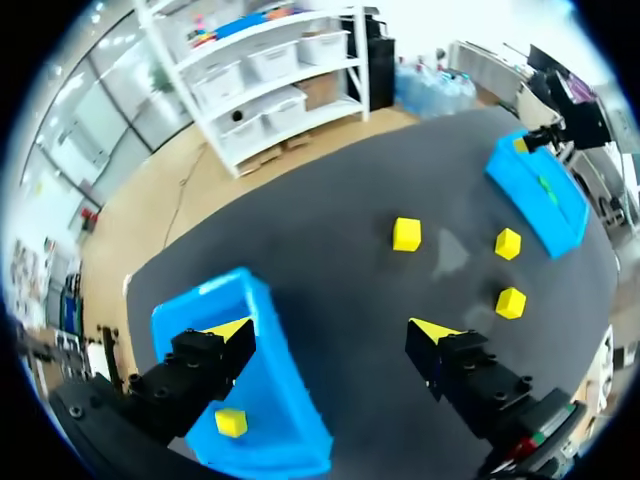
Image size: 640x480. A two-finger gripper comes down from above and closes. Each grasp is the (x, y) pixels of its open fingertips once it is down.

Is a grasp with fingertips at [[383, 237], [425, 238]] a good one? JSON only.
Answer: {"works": true}

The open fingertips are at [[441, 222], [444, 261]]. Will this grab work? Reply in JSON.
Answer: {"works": false, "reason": "misses"}

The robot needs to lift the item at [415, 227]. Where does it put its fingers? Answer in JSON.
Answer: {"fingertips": [[385, 236], [424, 240]]}

